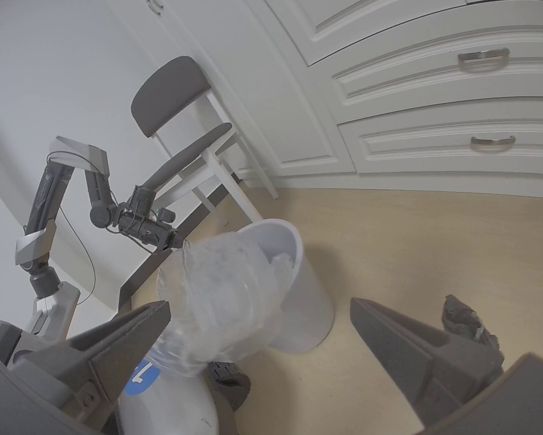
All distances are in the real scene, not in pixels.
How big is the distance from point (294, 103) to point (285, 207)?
44.3 centimetres

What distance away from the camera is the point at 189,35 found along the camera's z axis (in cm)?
51.9

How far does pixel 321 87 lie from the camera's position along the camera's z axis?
45.7 centimetres

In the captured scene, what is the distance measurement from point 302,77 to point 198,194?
72.3 centimetres

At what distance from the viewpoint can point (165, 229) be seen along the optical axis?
1.380 ft

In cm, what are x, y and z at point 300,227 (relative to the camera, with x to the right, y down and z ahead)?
(10.9, 3.6, 71.6)

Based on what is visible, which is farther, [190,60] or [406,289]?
[190,60]

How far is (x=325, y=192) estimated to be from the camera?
78.6 centimetres

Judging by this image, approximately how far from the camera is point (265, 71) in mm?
515

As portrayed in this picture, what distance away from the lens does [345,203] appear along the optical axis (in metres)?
0.677

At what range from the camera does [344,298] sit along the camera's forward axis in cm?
43.9

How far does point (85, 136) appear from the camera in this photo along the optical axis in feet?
2.443

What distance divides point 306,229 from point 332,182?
0.725ft

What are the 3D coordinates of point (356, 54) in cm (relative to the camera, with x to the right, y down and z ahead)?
(19.9, -35.9, 33.4)

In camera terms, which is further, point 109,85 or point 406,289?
point 109,85

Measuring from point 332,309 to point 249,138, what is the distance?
2.446 ft

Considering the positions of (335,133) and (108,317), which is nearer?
(335,133)

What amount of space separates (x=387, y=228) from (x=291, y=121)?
1.499 ft

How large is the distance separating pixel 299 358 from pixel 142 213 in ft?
1.604

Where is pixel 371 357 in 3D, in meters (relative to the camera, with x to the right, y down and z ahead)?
(0.196, 0.269, 0.310)

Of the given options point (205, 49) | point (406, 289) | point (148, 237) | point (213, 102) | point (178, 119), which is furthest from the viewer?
point (178, 119)

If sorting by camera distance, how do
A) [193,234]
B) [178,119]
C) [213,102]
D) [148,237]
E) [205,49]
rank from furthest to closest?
[193,234], [178,119], [213,102], [205,49], [148,237]

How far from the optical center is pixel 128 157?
3.047ft
